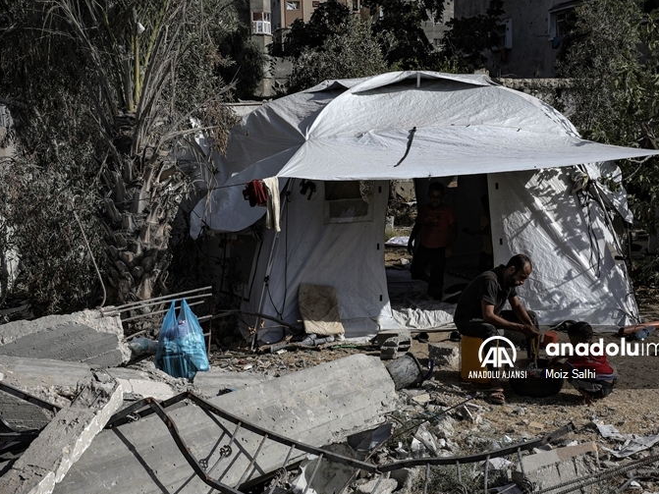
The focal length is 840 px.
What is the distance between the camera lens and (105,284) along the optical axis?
32.1 feet

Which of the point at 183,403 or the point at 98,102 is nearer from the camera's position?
the point at 183,403

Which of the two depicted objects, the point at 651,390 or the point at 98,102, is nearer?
the point at 651,390

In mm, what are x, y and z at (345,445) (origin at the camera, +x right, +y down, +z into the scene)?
(103, 1282, 5426)

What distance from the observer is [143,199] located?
954cm

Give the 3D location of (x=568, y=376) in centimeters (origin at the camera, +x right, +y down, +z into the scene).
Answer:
(202, 110, 699)

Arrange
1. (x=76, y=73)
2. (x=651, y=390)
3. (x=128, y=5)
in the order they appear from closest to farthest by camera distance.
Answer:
(x=651, y=390) < (x=128, y=5) < (x=76, y=73)

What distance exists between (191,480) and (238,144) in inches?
270

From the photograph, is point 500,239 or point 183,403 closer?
point 183,403

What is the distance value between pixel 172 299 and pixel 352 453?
384cm

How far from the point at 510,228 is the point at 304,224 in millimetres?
2354

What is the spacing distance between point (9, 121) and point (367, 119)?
241 inches

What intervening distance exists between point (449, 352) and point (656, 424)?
2.14 metres

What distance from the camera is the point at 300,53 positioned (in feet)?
75.5

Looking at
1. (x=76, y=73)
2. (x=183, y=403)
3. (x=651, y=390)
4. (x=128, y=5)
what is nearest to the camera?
(x=183, y=403)

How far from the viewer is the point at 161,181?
32.4ft

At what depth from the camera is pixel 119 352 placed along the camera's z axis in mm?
7515

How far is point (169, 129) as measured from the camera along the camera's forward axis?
9.81 metres

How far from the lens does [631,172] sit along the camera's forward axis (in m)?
10.7

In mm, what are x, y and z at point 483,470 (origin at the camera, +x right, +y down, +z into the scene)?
(1001, 1455, 5399)

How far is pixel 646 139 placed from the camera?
34.5ft

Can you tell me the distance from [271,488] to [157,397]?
146 cm

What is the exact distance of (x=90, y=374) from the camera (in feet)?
20.1
